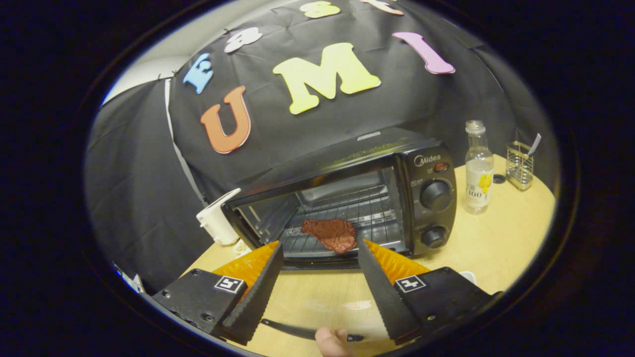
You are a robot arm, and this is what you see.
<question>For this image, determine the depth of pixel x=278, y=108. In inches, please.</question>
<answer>about 21.1 inches</answer>
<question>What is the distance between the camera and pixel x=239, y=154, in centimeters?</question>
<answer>about 62.8 centimeters</answer>
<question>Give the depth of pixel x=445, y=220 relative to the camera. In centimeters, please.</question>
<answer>about 15.2 centimeters</answer>
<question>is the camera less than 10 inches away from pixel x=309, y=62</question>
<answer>no</answer>
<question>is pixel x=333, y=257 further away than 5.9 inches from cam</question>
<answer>yes</answer>
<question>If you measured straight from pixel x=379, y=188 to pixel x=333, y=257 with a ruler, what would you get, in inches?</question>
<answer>about 9.4 inches</answer>
